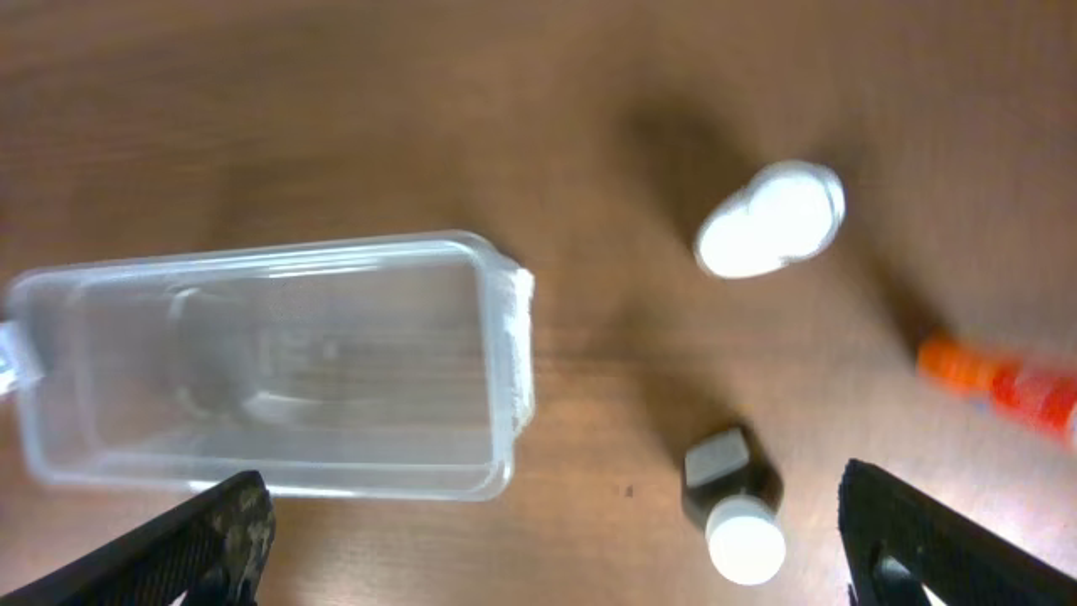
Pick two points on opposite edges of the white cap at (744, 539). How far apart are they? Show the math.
Physical size ≈ 3.1 cm
Edges: (710, 556), (777, 525)
Size in the image = sqrt((777 - 710)^2 + (556 - 525)^2) = 74 px
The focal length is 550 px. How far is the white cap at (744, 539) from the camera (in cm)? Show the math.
Depth = focal length * physical size / size in the image = 550 * 3.1 / 74 = 23.0 cm
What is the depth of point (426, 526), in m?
0.389
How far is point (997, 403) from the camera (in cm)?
23.3
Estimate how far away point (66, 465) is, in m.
0.349
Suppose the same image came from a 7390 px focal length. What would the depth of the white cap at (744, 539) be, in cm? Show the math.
Depth = focal length * physical size / size in the image = 7390 * 3.1 / 74 = 309.6 cm
